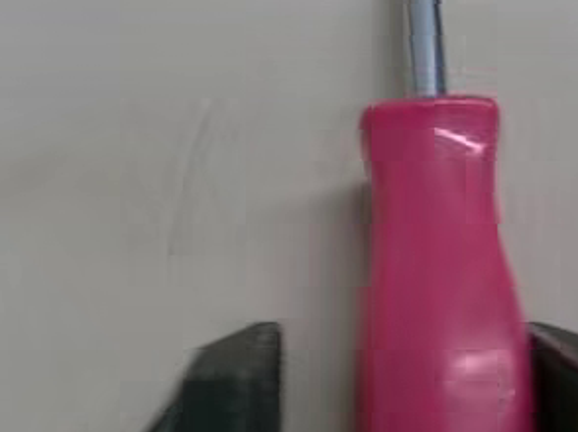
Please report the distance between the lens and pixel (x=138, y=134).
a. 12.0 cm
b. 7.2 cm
a

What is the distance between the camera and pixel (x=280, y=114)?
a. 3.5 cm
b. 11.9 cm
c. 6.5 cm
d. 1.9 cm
b

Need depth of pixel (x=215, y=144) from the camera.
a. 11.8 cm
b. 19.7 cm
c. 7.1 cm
a

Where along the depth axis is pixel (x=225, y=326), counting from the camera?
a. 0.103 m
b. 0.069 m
a

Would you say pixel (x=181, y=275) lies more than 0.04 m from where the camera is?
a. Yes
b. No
a

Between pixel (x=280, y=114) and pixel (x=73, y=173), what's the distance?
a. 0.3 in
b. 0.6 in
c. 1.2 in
c

